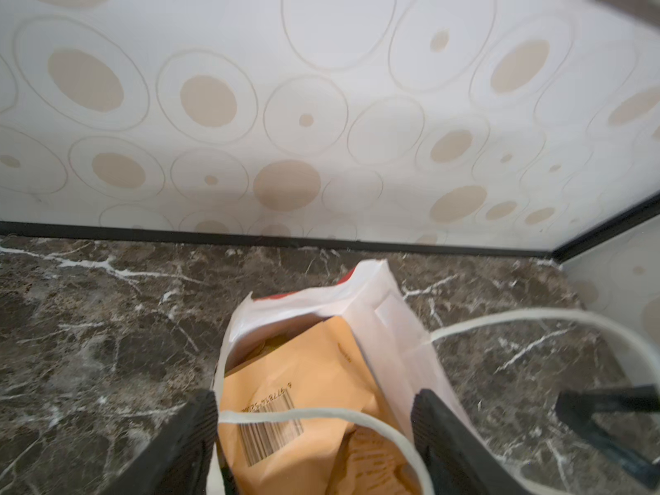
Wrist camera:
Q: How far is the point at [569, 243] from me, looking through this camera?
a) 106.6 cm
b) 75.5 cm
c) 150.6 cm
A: b) 75.5 cm
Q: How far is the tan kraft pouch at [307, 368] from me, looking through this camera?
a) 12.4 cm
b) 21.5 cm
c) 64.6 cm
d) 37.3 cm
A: b) 21.5 cm
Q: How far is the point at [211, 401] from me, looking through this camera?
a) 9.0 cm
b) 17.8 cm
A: a) 9.0 cm
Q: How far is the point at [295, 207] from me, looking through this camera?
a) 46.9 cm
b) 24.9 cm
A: a) 46.9 cm
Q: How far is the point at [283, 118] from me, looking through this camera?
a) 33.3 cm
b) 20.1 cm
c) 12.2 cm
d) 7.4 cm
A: a) 33.3 cm
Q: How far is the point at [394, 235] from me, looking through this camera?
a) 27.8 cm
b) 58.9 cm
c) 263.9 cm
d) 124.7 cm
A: b) 58.9 cm
